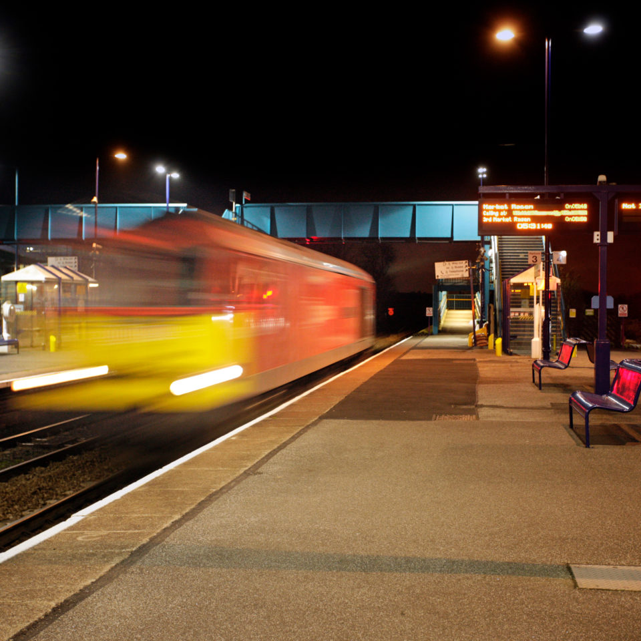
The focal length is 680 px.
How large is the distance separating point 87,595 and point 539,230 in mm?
12595

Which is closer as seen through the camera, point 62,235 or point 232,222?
point 232,222

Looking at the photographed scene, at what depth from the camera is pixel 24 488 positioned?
295 inches

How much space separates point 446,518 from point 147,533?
2.20 metres

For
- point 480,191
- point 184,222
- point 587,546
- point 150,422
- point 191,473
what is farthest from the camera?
point 480,191

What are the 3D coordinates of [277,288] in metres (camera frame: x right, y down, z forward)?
(-0.75, -0.56, 11.80)

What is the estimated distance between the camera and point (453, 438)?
8.25m

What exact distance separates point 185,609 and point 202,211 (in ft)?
22.9

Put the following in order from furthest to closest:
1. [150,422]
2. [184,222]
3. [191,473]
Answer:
[150,422] → [184,222] → [191,473]

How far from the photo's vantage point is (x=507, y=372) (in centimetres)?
1709

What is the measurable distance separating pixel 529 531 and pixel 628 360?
15.0ft

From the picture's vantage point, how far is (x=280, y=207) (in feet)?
118

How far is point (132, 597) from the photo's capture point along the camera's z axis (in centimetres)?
370

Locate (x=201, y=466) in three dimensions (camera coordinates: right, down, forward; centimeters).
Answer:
(-121, 148, 687)

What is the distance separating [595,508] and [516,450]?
2153mm

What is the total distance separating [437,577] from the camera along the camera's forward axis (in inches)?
157

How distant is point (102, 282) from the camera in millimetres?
10117

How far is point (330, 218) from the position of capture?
3638cm

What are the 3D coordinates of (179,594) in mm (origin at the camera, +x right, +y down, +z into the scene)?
(-783, 1520, 3750)

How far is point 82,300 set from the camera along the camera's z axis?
1043 cm

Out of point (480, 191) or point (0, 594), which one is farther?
point (480, 191)

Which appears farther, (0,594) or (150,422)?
(150,422)

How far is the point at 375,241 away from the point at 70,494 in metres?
31.0
